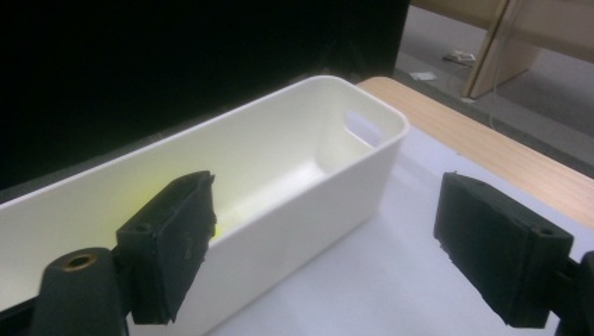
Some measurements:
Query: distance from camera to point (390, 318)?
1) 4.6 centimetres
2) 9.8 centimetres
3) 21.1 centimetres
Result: 3
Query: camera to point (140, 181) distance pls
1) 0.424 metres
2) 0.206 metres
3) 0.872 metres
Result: 2
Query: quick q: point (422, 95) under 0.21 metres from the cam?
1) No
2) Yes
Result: 1
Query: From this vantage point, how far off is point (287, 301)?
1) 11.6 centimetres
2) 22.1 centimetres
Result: 2
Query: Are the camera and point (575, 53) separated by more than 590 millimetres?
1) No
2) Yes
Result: 2
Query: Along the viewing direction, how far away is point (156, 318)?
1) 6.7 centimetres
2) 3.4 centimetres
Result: 1
